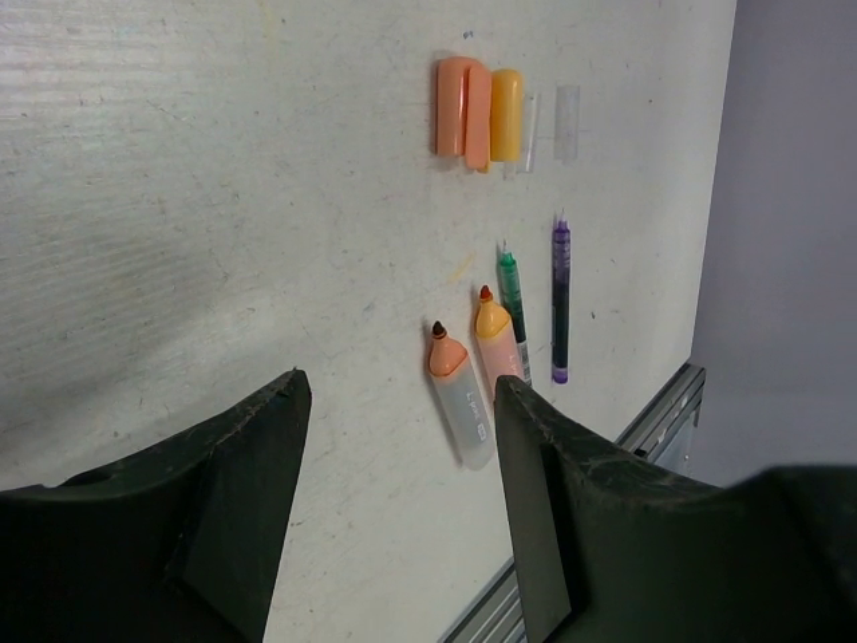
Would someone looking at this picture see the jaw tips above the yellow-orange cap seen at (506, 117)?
No.
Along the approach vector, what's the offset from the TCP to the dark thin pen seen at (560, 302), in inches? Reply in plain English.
The approach-axis offset between the TCP and the dark thin pen seen at (560, 302) is 5.9 inches.
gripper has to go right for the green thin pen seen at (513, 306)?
Yes
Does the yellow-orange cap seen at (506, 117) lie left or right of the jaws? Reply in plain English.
To reach the yellow-orange cap seen at (506, 117), the hand has to go right.
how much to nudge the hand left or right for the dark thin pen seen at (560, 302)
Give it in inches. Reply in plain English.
The side-to-side move that centers the gripper on the dark thin pen seen at (560, 302) is 3.8 inches right.
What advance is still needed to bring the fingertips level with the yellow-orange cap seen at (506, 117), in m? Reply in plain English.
The along-axis distance from the fingertips to the yellow-orange cap seen at (506, 117) works out to 0.140 metres.
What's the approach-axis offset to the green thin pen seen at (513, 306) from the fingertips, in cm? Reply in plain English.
The remaining forward travel before the fingers are even with the green thin pen seen at (513, 306) is 11.6 centimetres.
